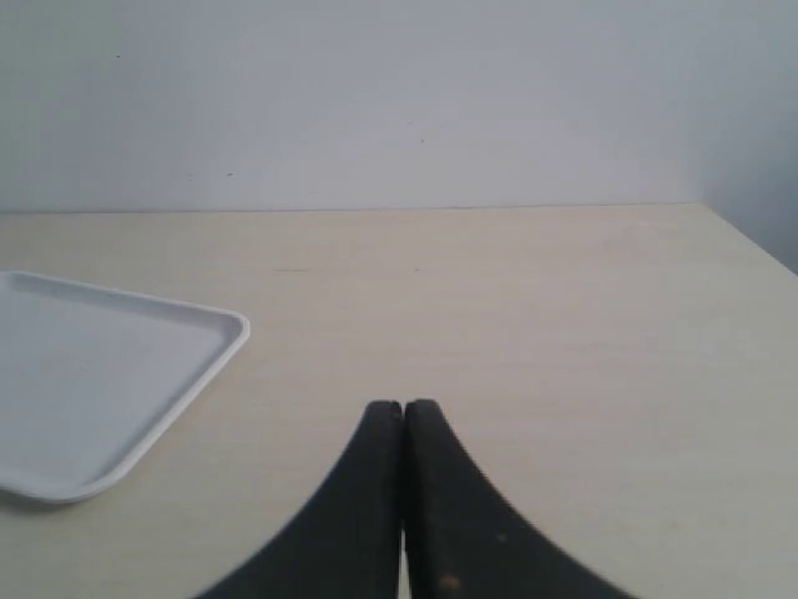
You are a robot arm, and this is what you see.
<question>How far ahead of the fingertips, in the direction they point, is the tray located at (86, 363)? Use millimetres.</question>
<answer>294</answer>
<question>For the tray located at (86, 363), what's the left/right correction for the gripper? Use millimetres.</question>
<answer>left by 219</answer>
